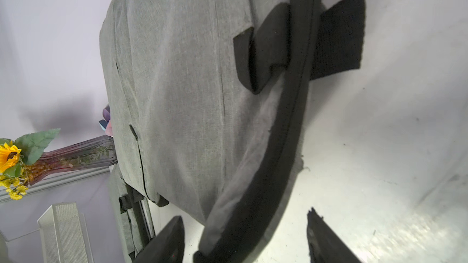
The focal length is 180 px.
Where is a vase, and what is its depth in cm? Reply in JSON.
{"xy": [93, 153], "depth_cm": 60.4}
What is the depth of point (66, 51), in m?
0.488
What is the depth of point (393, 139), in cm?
11.3
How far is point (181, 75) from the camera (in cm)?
18.6
